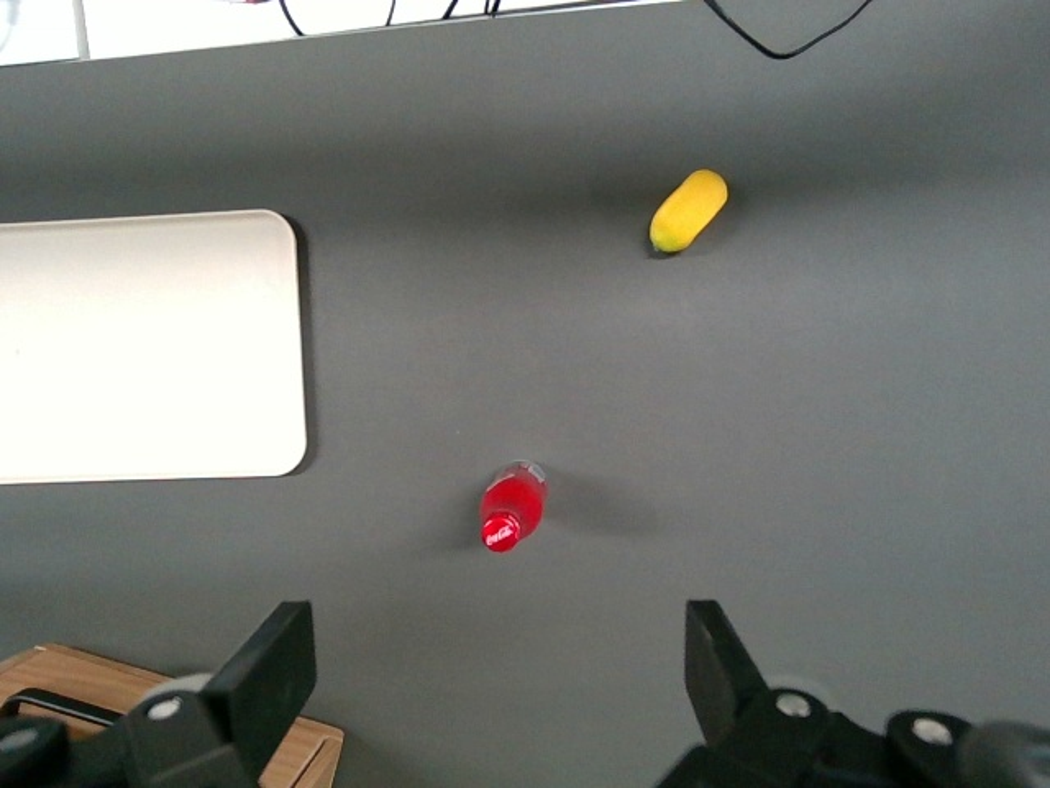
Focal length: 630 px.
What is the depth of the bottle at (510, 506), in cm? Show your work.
True span: about 5.2 cm
Opposite edges: (481, 506), (542, 506)
Span in the image = 542 - 481 = 61 px
Distance from the camera = focal length * true span / span in the image = 630 * 5.2 / 61 = 53.7 cm
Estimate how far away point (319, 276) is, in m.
0.632
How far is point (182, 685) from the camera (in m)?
0.105
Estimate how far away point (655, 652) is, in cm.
63.6
